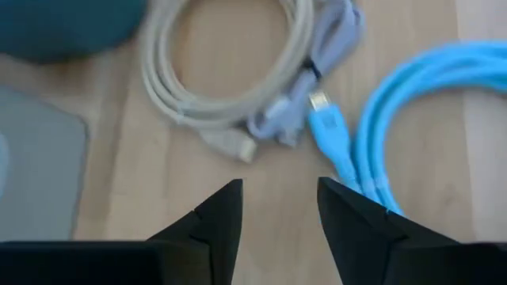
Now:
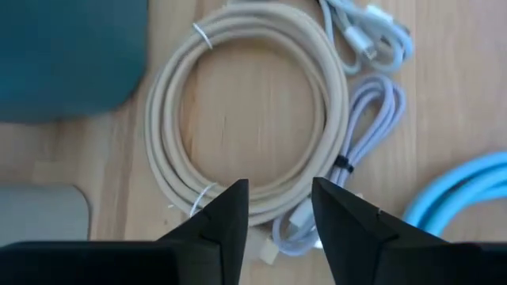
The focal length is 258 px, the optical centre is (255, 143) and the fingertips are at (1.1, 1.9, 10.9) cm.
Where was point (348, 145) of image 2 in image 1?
[316, 54]
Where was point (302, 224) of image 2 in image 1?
[274, 116]
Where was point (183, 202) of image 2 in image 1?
[172, 111]
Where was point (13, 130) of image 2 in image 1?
[19, 68]
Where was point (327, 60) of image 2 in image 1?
out of view
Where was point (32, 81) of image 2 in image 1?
out of view
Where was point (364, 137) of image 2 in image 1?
[327, 46]
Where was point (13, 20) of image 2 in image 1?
out of view
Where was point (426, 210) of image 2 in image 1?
[375, 104]
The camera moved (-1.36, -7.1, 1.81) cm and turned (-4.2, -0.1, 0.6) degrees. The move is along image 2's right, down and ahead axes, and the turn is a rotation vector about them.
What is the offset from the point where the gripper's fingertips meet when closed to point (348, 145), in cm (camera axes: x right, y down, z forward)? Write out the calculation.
Match in image 1: (316, 54)
Lens distortion: small
Without the rotation = (316, 54) rotated by (4.2, 0.1, -0.6) degrees = (317, 32)
Shift in y = 32 − 145 = -113 px
Pixels from centre = 32 − 143 = -111 px
Depth = (focal length × move down − pixels from centre × move ahead) ÷ shift = (258 × (-7.1) − (-111) × 1.81) ÷ (-113) = (-1831.8 − (-200.91)) ÷ (-113) = -1630.89 ÷ (-113) = 14.4 cm
Right of the camera = (x − centre x) × depth ÷ focal length = (348 − 255) × 14.4 ÷ 258 = 5.2 cm
Down from the camera = (y − centre y) × depth ÷ focal length = (145 − 143) × 14.4 ÷ 258 = 0.1 cm
From the fingertips = (right, down, depth) − fingertips = (5.2, 0.1, 14.4) − (1.1, 1.9, 10.9) = (4.1, -1.8, 3.5) cm
Is that point where the fingertips would close? no
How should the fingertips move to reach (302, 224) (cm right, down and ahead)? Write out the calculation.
Match in image 1: (274, 116)
Lens distortion: small
Without the rotation = (274, 116) rotated by (4.2, 0.1, -0.6) degrees = (274, 96)
Shift in y = 96 − 224 = -128 px
Pixels from centre = 96 − 143 = -47 px
Depth = (focal length × move down − pixels from centre × move ahead) ÷ shift = (258 × (-7.1) − (-47) × 1.81) ÷ (-128) = (-1831.8 − (-85.07)) ÷ (-128) = -1746.73 ÷ (-128) = 13.6 cm
Right of the camera = (x − centre x) × depth ÷ focal length = (302 − 255) × 13.6 ÷ 258 = 2.5 cm
Down from the camera = (y − centre y) × depth ÷ focal length = (224 − 143) × 13.6 ÷ 258 = 4.3 cm
From the fingertips = (right, down, depth) − fingertips = (2.5, 4.3, 13.6) − (1.1, 1.9, 10.9) = (1.4, 2.4, 2.7) cm
Is that point where the fingertips would close? no
